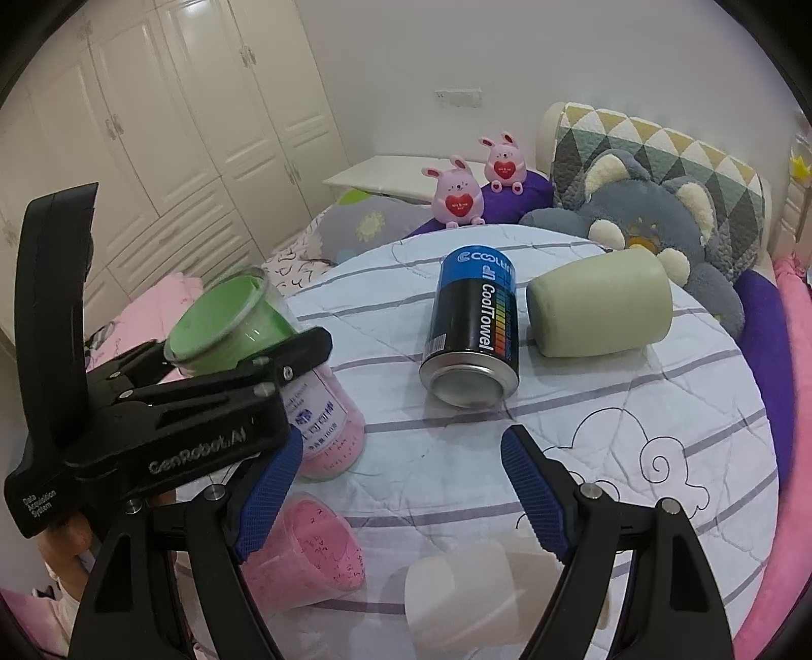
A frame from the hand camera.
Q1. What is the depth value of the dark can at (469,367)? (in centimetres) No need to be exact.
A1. The camera is 17 centimetres from the dark can at (469,367).

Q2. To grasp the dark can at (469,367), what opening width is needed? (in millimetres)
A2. The dark can at (469,367): about 57 millimetres.

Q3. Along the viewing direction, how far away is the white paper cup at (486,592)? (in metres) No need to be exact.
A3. Roughly 0.09 metres.

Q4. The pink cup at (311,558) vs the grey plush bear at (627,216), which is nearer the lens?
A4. The pink cup is in front.

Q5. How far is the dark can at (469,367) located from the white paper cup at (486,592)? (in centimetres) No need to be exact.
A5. Around 12 centimetres, point to point.

